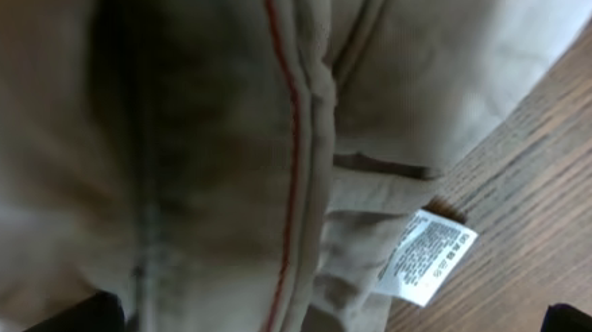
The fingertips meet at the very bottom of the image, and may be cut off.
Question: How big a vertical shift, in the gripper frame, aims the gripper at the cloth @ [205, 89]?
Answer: up: 1.3 inches

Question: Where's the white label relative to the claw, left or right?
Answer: right

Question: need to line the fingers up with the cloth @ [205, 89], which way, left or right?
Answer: left

